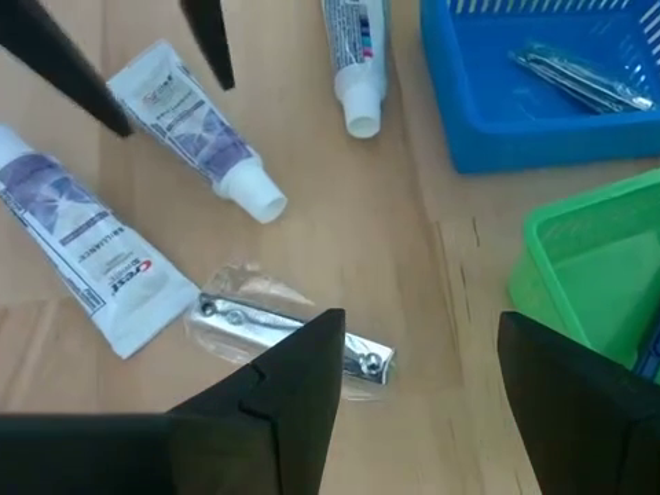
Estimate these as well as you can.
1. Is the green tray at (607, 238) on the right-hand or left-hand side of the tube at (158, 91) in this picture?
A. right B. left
A.
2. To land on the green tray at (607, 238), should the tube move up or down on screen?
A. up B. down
B.
